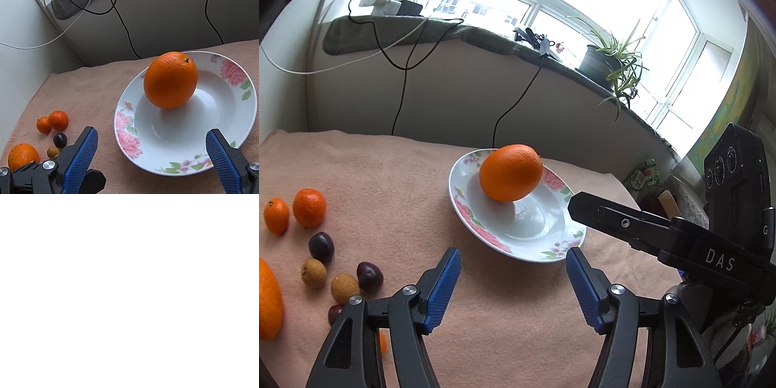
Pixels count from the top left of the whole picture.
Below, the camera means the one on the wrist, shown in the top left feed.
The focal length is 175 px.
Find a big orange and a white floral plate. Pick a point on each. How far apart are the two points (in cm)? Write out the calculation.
Big orange: at (171, 79), depth ~ 18.8 cm
White floral plate: at (240, 115), depth ~ 16.8 cm
Gap across the image ~ 8.4 cm
Depth gap = 18.8 - 16.8 = 2.0 cm
Distance = sqrt(gap across the image**2 + depth gap**2) = sqrt(8.4**2 + 2.0**2) = 8.6 cm
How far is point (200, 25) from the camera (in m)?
0.40
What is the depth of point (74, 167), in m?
0.07
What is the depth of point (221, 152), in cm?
8.6
